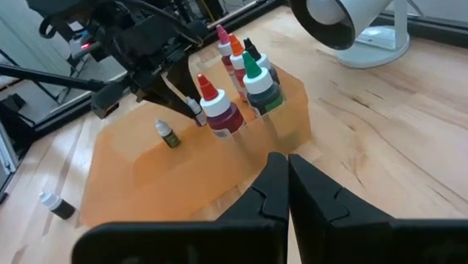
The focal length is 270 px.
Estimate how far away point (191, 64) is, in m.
0.644
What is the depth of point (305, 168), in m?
0.088
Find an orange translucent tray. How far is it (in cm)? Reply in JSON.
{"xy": [154, 182], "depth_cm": 25.3}
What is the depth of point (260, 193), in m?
0.070
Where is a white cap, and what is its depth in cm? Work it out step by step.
Position in the image: (215, 107)
Edges: (204, 110), (227, 97)
Span in pixels = √((227 − 204)² + (110 − 97)²) = 26 px
Actual span ≈ 2.5 cm
Distance = focal length × actual span / span in pixels = 270 × 2.5 / 26 = 26.0 cm
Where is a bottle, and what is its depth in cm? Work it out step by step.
Position in the image: (225, 122)
Edges: (198, 74), (232, 132)
Span in pixels = √((232 − 198)² + (132 − 74)²) = 67 px
Actual span ≈ 6.5 cm
Distance = focal length × actual span / span in pixels = 270 × 6.5 / 67 = 26.2 cm
